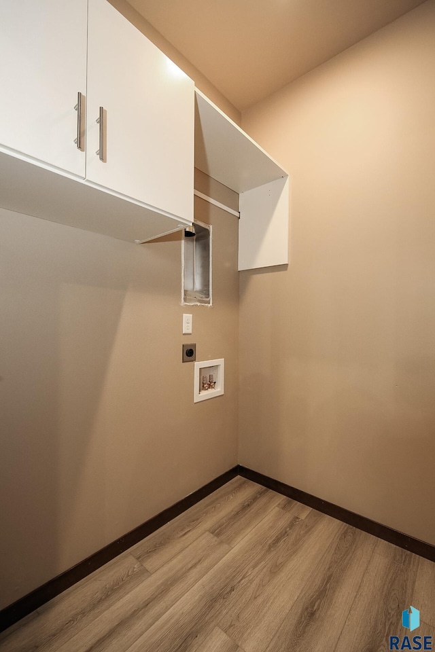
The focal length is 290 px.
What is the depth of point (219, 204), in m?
2.135
